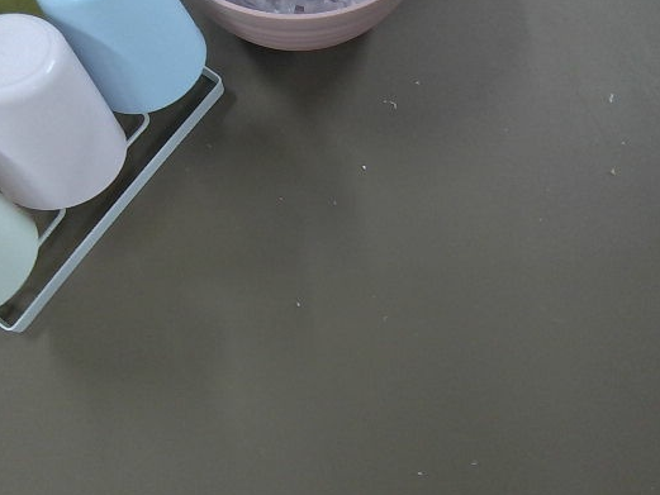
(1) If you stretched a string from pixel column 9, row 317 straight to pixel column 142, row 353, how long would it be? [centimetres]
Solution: 9.5 cm
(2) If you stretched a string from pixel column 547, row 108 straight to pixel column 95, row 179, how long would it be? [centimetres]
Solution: 32.4 cm
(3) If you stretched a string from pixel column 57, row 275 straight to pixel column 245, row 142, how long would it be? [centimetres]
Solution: 15.9 cm
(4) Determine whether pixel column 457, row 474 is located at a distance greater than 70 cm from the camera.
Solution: no
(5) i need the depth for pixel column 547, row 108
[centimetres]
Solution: 44.4 cm
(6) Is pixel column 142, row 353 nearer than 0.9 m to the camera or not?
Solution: yes
